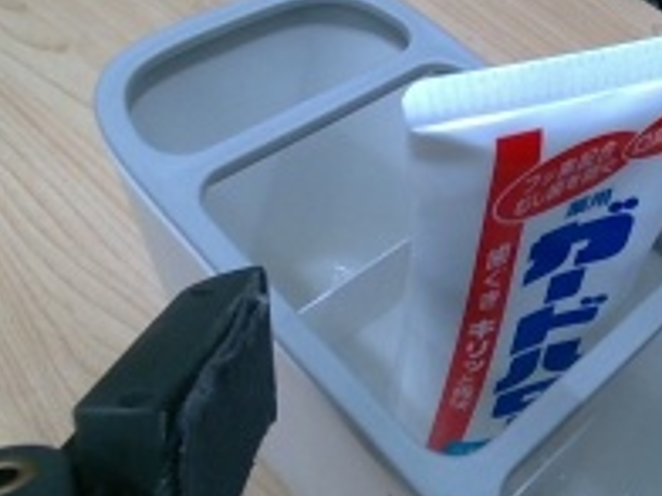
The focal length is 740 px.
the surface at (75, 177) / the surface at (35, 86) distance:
53 millimetres
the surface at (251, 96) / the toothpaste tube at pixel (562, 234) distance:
91 millimetres
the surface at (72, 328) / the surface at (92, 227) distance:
41 millimetres
